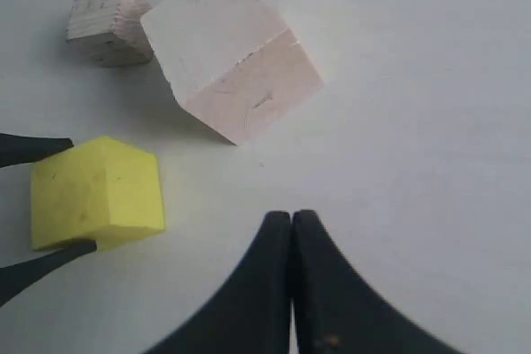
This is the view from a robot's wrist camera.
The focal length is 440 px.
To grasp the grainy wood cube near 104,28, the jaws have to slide left.
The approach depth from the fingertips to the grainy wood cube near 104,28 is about 231 millimeters.
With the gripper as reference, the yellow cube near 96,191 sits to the left.
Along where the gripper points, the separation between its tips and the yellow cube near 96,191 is 137 millimeters.
